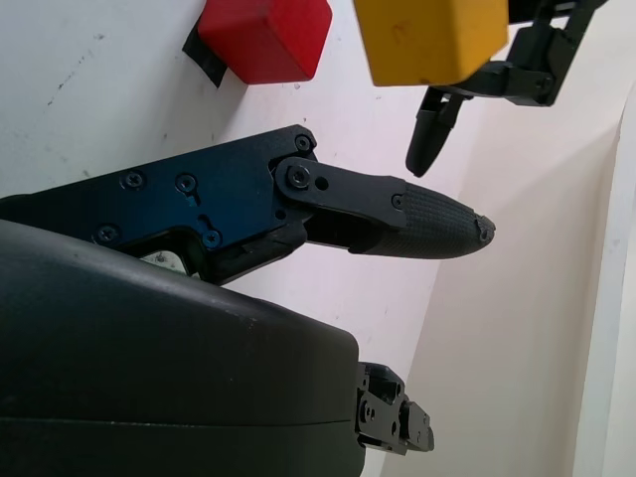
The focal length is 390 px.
[INFO] Euclidean distance pixel (499, 138) to pixel (565, 100) (inches): 6.2
[INFO] pixel (499, 138) camera range (inches): 30.9
[INFO] depth at pixel (565, 100) (inches): 30.9
[INFO] depth at pixel (477, 390) (inches): 27.0
[INFO] distance pixel (188, 17) to pixel (589, 401) (inches): 25.0
